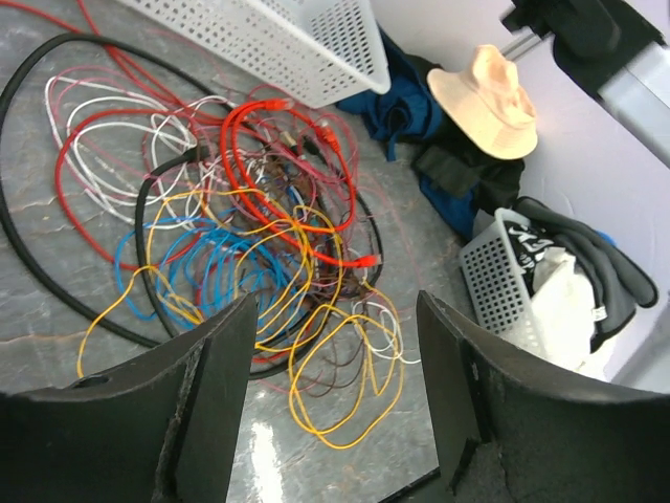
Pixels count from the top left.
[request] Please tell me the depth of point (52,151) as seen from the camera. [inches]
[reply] 12 inches
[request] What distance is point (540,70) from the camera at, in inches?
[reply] 34 inches
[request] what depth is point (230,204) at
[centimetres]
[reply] 39 centimetres
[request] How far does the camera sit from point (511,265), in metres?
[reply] 0.62 metres
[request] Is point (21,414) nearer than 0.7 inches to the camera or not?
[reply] nope
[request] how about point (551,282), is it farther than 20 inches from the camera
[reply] yep
